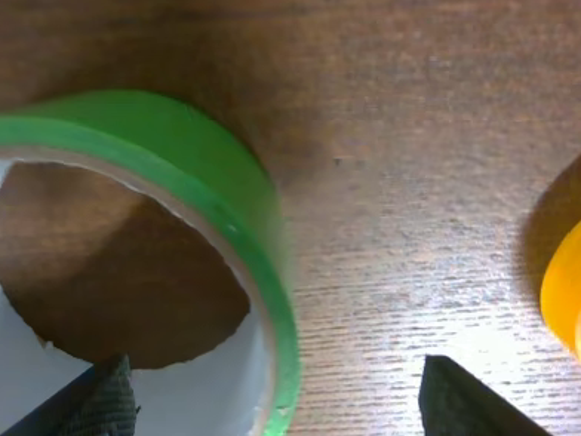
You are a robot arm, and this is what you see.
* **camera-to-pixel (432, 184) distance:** 13.0 cm
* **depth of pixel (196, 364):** 14.3 cm
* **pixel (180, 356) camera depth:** 14.5 cm
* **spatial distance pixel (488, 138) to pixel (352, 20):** 4.8 cm
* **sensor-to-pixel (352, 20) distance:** 11.5 cm
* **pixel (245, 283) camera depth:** 8.2 cm
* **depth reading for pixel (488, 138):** 12.7 cm
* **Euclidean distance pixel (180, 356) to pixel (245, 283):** 7.5 cm
